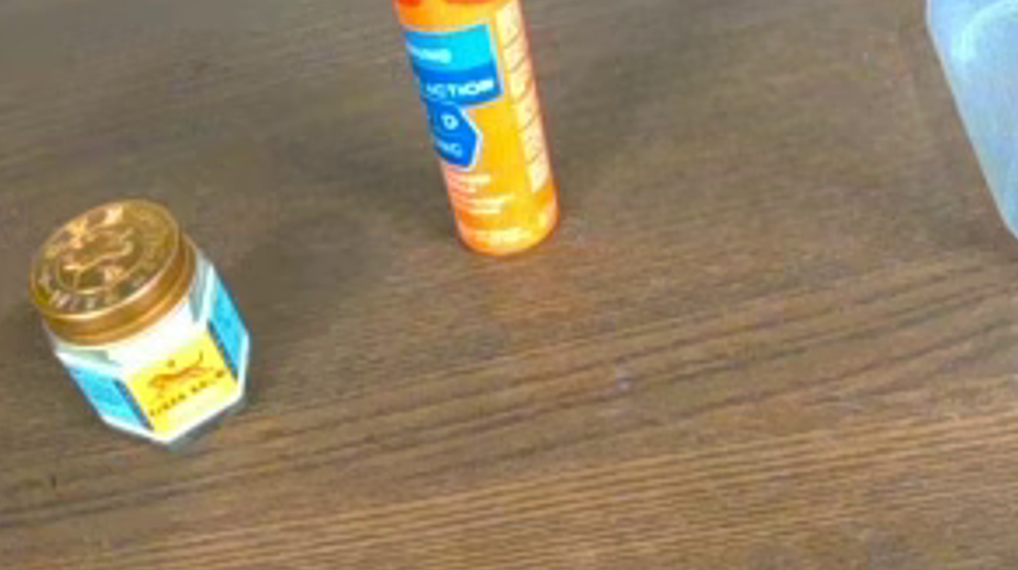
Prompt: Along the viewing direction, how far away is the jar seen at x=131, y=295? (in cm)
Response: 26

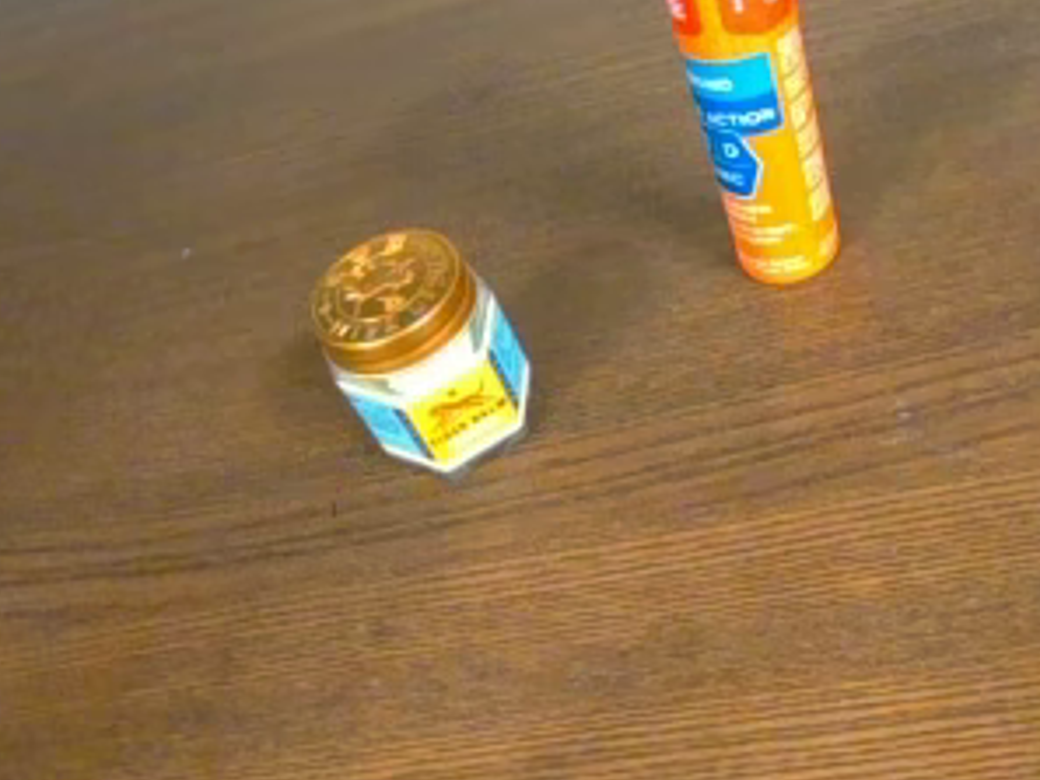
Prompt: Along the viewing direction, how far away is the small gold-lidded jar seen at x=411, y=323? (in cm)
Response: 26

